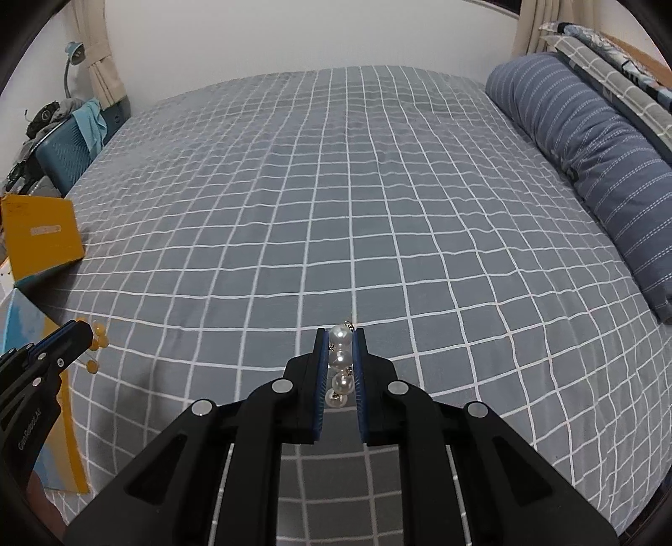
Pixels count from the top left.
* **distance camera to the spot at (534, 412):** 16 cm
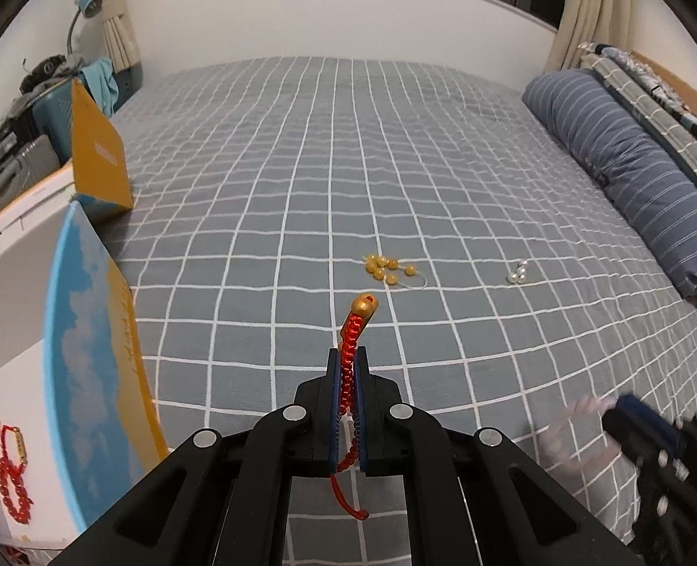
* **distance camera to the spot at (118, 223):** 29 cm
